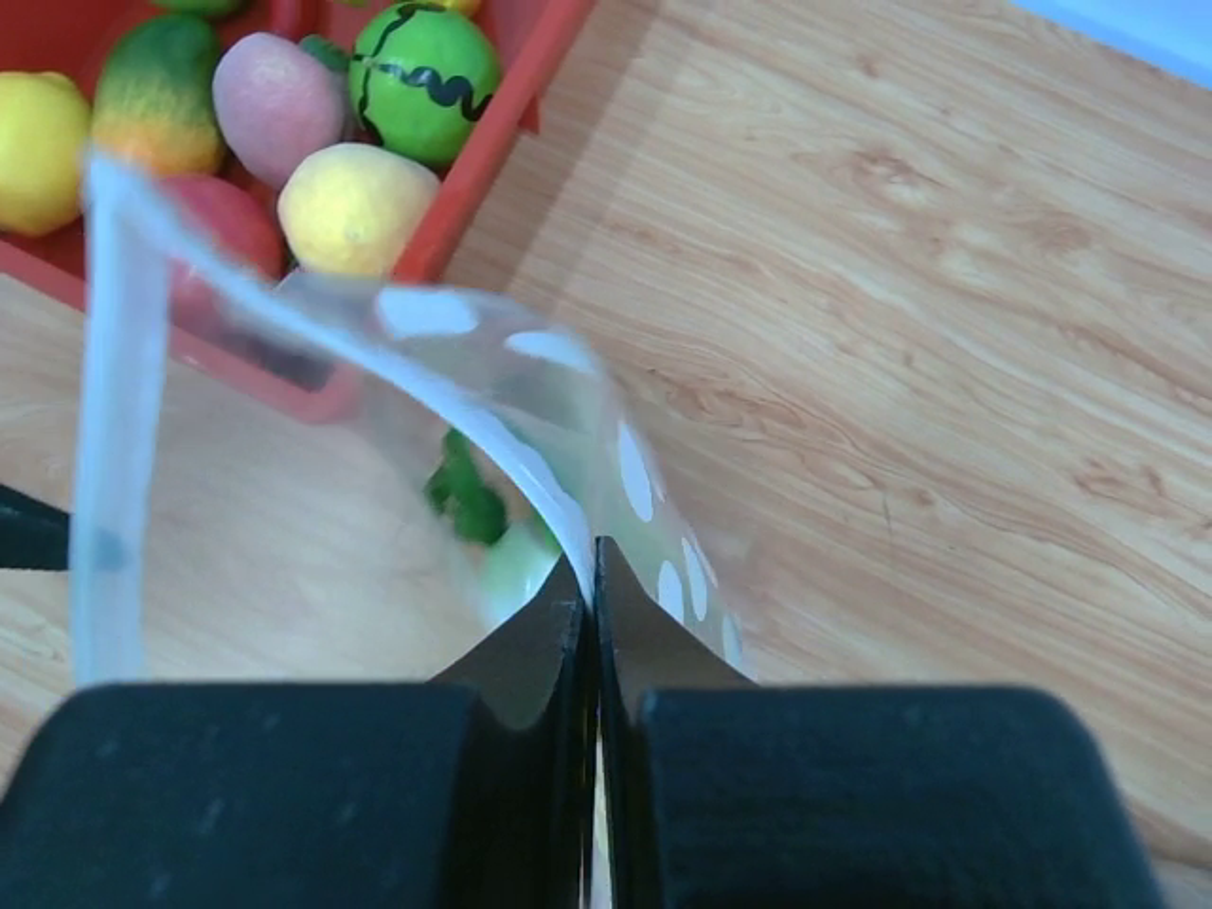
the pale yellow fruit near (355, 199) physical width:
6.6 centimetres.
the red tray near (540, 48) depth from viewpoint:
37.5 centimetres.
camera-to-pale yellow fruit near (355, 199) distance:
35.6 centimetres.
